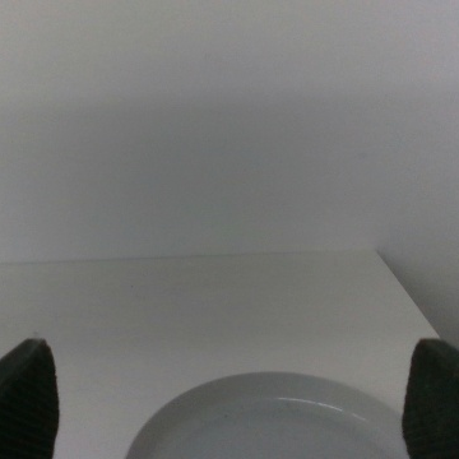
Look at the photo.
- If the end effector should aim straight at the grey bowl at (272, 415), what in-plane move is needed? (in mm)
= 43 to the right; 184 down
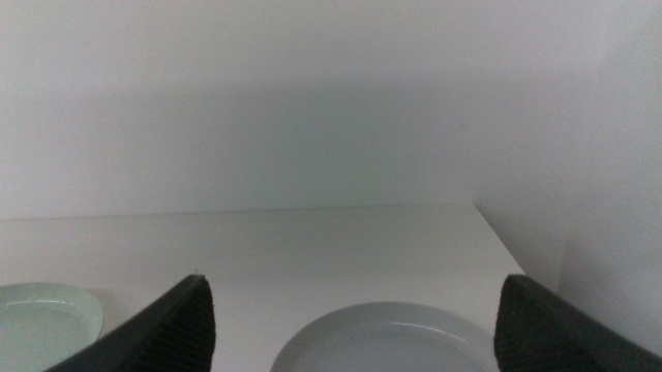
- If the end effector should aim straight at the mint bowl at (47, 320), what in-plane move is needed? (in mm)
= 267 to the left; 192 down
